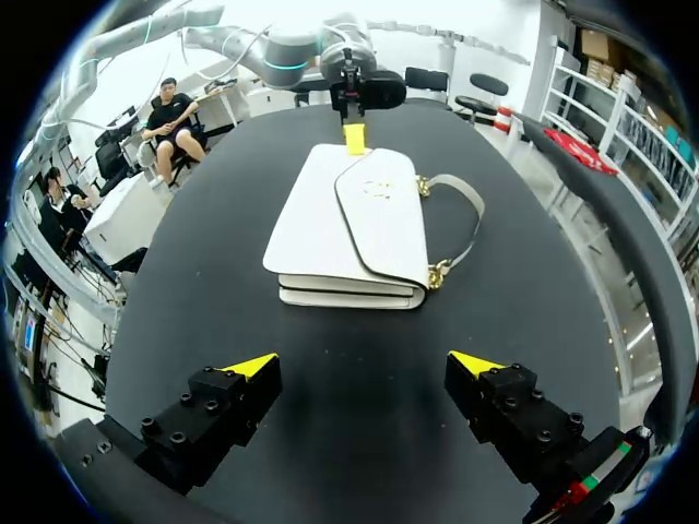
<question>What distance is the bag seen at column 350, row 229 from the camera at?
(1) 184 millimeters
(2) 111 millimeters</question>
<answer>(1) 184 millimeters</answer>
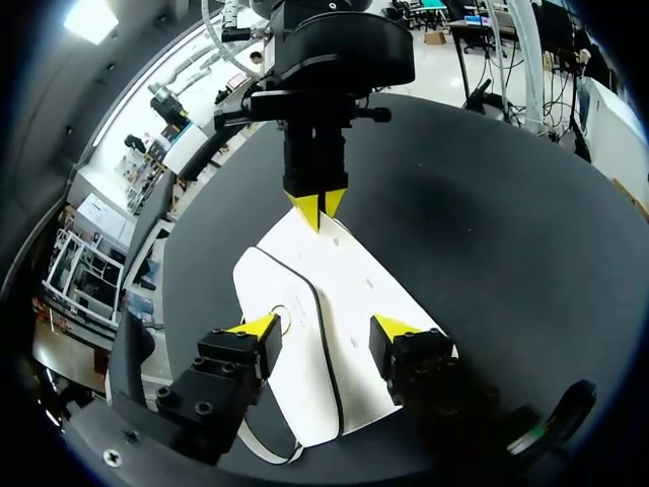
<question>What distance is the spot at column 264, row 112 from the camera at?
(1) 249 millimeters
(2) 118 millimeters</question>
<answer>(2) 118 millimeters</answer>
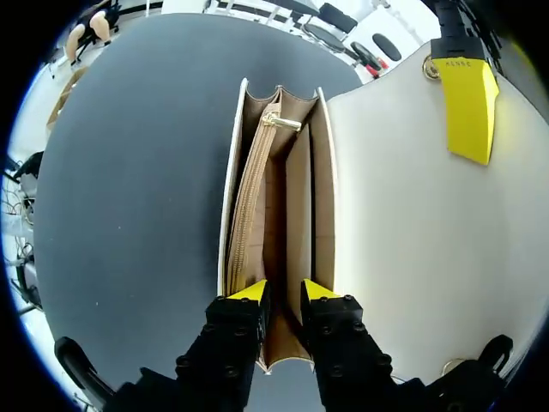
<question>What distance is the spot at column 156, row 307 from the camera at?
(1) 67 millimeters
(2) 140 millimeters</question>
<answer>(2) 140 millimeters</answer>
